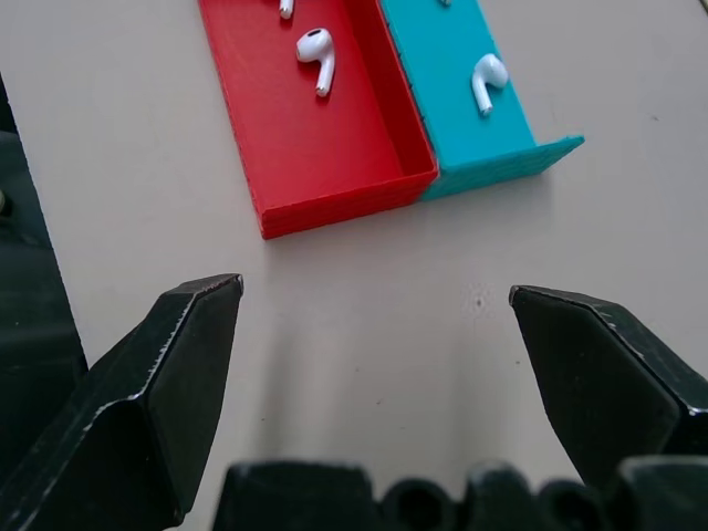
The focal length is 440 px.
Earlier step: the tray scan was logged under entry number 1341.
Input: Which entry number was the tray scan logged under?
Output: Entry number 1341
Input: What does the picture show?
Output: A robot gripper's view of a pale surface with a red tray and a teal tray, each holding white earbuds.
Input: what's the real distance the surface at [397, 29] to the surface at [178, 112]
No need to be exact.
Output: 0.11 metres
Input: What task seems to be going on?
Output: Probably sorting earbuds into trays
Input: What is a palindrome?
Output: A palindrome is a word or phrase that reads the same forwards and backwards, such as "level".
Input: From the red tray at [332, 167], how far is the surface at [344, 376]? No need to be exact.
Output: 0.09 metres
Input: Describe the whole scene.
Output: Two open trays, one red and one teal, sit side by side on a pale surface near the top of the view. White earbuds lie inside them. Dark gripper jaws reach in from the lower left and right, and a dark object is at the left edge.
